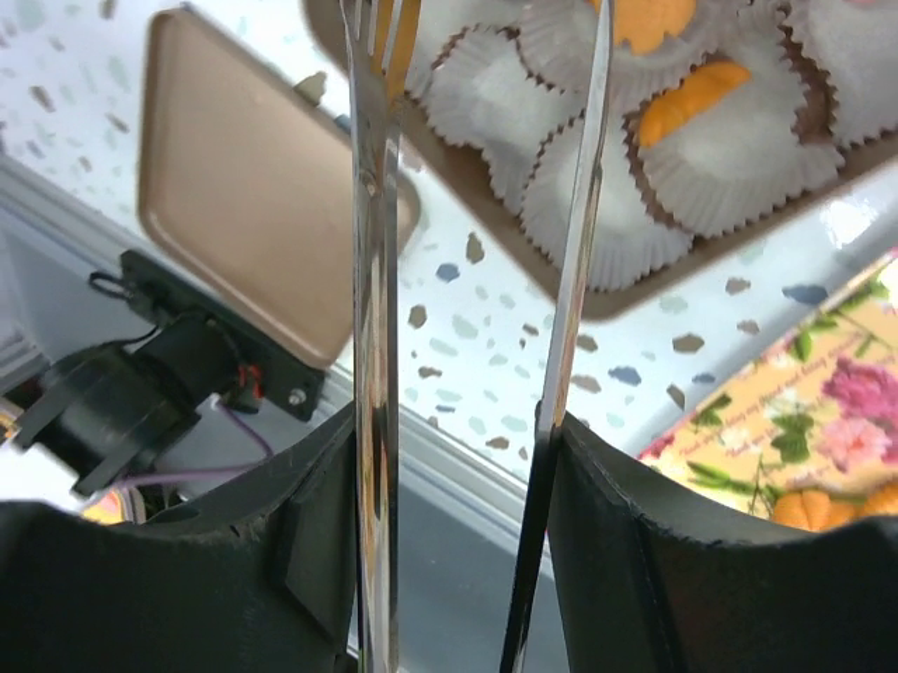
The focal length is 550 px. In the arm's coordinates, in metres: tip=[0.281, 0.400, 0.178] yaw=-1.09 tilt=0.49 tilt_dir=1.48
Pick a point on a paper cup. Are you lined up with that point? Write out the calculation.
Paper cup: pixel (632, 246)
Where the gripper would land: (593, 206)
Offset right in the picture ≈ 0.024 m
Offset up in the picture ≈ -0.007 m
Picture right, in the arm's axes = (cos(yaw), sin(yaw)) = (cos(-1.09), sin(-1.09)) = (0.462, -0.887)
Picture up, in the arm's axes = (-sin(yaw), cos(yaw)) = (0.887, 0.462)
Move = offset right × picture right + offset up × picture up = 0.024 × (0.462, -0.887) + (-0.007) × (0.887, 0.462) = (0.005, -0.025) m
New position = tip + move = (0.281, 0.400) + (0.005, -0.025) = (0.286, 0.375) m
Distance to move = √(0.005² + (-0.025)²) = 0.025 m
Lined up (within 0.02 m)? 0.025 ≥ 0.02, so no
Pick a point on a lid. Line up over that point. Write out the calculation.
Lid: pixel (244, 192)
Where the gripper would land: (593, 206)
Offset right in the picture ≈ -0.228 m
Offset up in the picture ≈ -0.028 m (measured in the arm's xy plane; from this camera angle, the point appears above the landing spot)
Picture right, in the arm's axes = (cos(yaw), sin(yaw)) = (cos(-1.09), sin(-1.09)) = (0.462, -0.887)
Picture up, in the arm's axes = (-sin(yaw), cos(yaw)) = (0.887, 0.462)
Move = offset right × picture right + offset up × picture up = -0.228 × (0.462, -0.887) + (-0.028) × (0.887, 0.462) = (-0.130, 0.189) m
New position = tip + move = (0.281, 0.400) + (-0.130, 0.189) = (0.151, 0.589) m
Distance to move = √((-0.130)² + 0.189²) = 0.229 m
Lined up before moving (within 0.02 m)? 0.229 ≥ 0.02, so no
